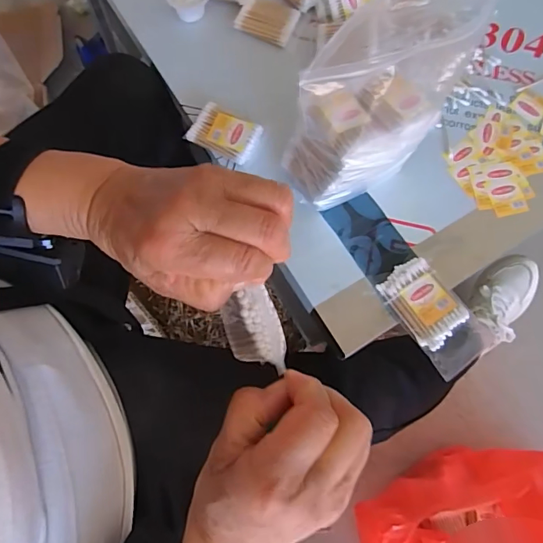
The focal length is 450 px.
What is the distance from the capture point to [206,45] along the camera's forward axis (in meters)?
0.551

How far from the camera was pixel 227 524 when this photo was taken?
22.9 centimetres

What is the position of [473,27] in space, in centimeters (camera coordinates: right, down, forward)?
(25.6, -31.0, 55.4)

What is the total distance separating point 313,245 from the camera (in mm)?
485

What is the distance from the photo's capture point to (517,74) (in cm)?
55.4

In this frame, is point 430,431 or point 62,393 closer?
point 62,393

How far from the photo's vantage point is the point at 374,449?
0.887 metres

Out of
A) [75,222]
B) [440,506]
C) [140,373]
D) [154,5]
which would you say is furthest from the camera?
[440,506]

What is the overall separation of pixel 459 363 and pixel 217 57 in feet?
1.467

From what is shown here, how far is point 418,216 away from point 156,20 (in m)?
0.415

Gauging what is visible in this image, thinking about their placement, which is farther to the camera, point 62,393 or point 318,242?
point 318,242

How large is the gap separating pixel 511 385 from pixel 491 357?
61 millimetres

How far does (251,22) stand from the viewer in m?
0.546

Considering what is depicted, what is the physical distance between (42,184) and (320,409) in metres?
0.198

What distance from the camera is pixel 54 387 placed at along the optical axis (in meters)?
0.285

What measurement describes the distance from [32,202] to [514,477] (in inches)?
30.04

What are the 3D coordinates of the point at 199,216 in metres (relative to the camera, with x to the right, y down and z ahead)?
(-0.036, -0.028, 0.222)

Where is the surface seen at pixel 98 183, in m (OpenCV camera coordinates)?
(-0.103, -0.052, 0.262)

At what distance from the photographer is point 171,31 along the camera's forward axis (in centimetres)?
55.5

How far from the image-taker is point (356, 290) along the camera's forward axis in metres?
0.468

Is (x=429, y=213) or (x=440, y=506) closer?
(x=429, y=213)

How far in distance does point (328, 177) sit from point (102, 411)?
10.77 inches

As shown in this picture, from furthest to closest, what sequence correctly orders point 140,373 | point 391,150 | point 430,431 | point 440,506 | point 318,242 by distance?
point 430,431
point 440,506
point 318,242
point 140,373
point 391,150
